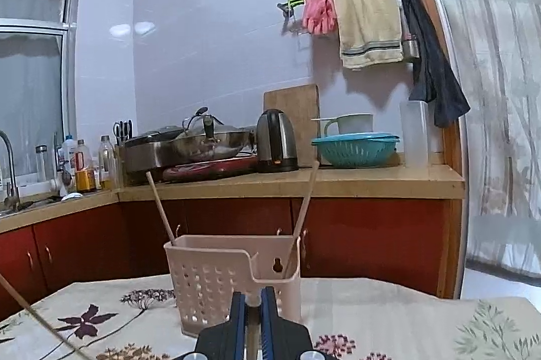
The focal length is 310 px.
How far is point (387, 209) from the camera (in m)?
0.616
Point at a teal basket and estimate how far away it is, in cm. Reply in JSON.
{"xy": [344, 150], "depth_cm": 92.7}
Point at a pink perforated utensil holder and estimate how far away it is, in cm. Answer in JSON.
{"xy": [208, 267], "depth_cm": 39.8}
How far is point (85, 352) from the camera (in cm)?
39.6
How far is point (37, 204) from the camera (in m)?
1.095
